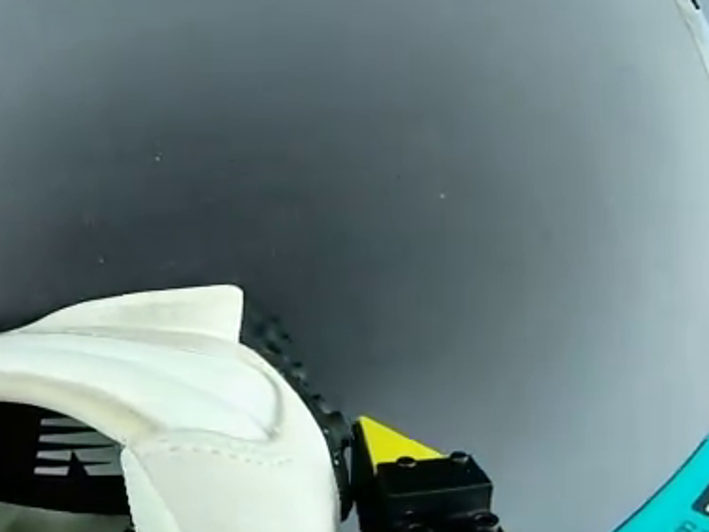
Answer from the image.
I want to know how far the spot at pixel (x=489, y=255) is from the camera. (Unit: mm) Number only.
176
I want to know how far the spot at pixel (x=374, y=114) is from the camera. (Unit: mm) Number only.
161
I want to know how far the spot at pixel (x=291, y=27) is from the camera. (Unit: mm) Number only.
151
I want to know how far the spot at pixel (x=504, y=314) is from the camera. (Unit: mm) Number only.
178
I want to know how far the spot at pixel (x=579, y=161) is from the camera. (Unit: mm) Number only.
198
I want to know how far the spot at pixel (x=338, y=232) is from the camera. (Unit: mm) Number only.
155
